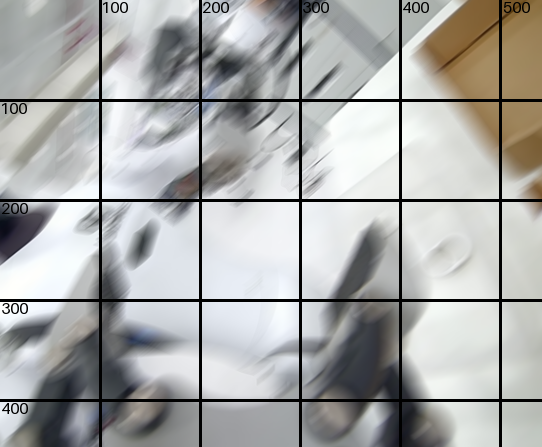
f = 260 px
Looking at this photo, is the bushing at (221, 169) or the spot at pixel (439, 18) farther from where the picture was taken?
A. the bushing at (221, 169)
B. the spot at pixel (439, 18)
B.
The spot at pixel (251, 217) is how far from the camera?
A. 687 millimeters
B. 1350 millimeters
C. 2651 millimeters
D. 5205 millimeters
C.
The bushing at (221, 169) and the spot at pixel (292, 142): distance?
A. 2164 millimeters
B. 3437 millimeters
A.
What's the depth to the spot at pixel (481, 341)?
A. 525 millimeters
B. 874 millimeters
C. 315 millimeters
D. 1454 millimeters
C.
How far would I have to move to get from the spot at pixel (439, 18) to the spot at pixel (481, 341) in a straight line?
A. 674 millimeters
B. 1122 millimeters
A.
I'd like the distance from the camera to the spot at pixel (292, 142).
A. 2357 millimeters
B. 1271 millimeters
A.
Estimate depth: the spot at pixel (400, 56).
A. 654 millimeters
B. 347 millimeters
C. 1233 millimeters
A.
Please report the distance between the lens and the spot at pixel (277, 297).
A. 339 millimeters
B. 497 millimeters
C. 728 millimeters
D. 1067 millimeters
B.
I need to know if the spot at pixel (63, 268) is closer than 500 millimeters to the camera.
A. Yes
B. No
A.
